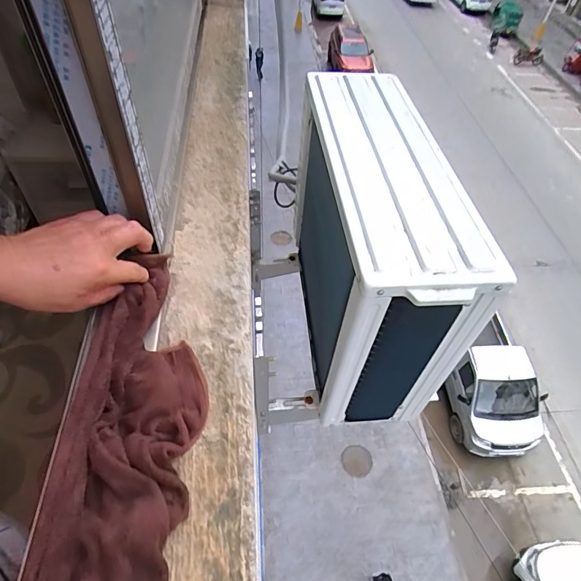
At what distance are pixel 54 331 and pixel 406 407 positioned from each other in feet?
4.15

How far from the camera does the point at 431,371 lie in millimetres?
823

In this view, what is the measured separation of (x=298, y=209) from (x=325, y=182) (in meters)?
0.20

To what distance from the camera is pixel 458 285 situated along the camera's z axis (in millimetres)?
602

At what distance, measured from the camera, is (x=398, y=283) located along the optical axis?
23.28 inches

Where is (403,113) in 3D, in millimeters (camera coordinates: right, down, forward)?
(249, -388, 893)

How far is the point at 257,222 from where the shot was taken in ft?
3.99

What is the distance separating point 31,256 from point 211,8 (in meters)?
1.01

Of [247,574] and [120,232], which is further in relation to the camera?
[120,232]

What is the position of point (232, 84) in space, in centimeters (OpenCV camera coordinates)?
(-11.4, -40.5, 80.1)

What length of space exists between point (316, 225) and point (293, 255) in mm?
203

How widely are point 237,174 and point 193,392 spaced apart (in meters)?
0.36

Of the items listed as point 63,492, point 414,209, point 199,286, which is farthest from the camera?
point 414,209

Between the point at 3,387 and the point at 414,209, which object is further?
the point at 3,387

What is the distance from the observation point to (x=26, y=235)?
0.37 meters

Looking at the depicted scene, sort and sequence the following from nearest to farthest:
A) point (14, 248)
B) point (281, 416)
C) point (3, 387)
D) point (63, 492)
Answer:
1. point (63, 492)
2. point (14, 248)
3. point (281, 416)
4. point (3, 387)

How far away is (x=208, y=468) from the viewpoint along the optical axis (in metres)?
0.36

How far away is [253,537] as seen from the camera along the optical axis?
1.108ft

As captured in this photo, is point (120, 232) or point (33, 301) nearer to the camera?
point (33, 301)

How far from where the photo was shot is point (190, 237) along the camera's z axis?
0.54 metres

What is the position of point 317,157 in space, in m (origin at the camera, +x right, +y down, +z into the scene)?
(0.073, -0.357, 1.092)

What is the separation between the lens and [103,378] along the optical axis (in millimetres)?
357

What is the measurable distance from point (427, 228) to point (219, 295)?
0.37 metres
